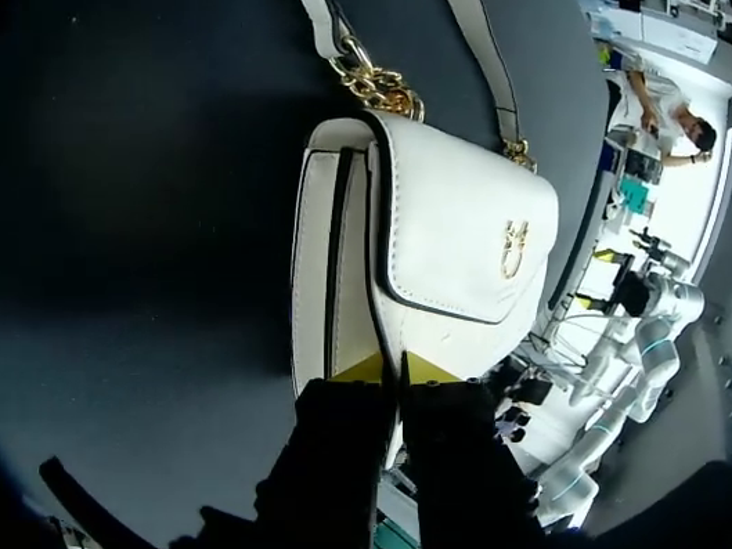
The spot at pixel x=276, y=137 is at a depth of four inches.
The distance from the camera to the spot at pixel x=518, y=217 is six inches.
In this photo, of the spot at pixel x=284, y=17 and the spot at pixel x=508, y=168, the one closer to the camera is the spot at pixel x=284, y=17.
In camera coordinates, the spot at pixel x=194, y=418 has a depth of five inches.
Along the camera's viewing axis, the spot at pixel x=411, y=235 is four inches out.
